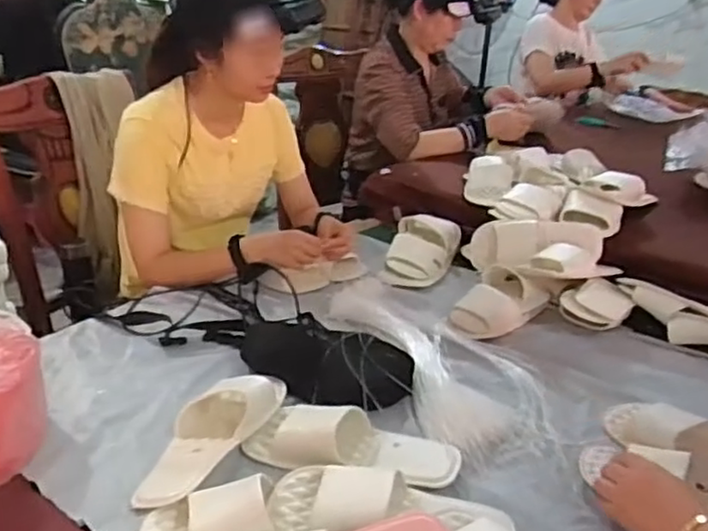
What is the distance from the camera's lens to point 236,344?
1.013 m

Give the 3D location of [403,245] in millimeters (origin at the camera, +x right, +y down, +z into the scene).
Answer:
(89, -36, 1226)

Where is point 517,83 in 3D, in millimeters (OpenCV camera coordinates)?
(514, -572, 2167)

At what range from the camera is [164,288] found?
1.160 metres

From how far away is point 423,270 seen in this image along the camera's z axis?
1220mm

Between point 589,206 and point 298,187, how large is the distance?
570 millimetres

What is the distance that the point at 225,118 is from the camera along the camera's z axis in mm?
1236

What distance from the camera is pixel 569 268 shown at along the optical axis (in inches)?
43.18

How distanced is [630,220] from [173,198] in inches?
32.44

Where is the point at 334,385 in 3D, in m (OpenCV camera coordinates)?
(-0.025, 0.159, 0.896)

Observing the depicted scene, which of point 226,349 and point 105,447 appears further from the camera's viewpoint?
point 226,349

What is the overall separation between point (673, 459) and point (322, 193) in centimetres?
139.0

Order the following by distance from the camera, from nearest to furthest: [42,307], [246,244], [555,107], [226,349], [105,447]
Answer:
[105,447]
[226,349]
[246,244]
[42,307]
[555,107]

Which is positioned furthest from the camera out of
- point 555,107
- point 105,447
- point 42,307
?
point 555,107

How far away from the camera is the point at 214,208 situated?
1.292m

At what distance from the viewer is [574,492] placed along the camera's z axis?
2.525 feet

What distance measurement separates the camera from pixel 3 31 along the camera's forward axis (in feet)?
7.284

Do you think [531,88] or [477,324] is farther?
[531,88]

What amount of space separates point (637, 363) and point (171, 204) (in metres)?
0.831

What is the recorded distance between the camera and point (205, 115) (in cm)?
120.7

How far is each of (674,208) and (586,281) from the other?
1.543 feet

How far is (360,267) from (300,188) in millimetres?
276

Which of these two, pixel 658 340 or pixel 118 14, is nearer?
pixel 658 340
